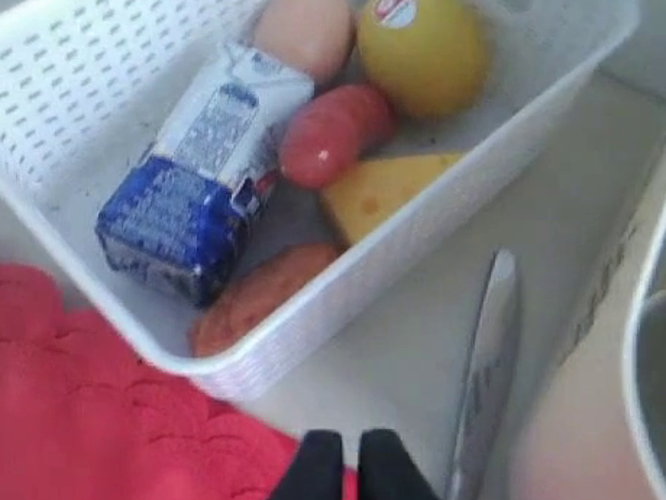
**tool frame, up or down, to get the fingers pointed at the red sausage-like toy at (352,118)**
Go up.

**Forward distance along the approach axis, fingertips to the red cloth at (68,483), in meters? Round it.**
About 0.12 m along the axis.

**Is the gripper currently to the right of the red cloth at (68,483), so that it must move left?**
yep

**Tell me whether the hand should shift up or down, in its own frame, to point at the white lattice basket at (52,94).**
You'd move up.

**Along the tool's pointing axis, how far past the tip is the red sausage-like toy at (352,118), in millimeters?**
Close to 173 mm.

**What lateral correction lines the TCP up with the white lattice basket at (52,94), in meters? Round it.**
About 0.11 m left.

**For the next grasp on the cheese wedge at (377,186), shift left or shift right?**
Going by the photo, right.

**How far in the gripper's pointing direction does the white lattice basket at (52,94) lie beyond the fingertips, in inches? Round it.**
Still 7 in.

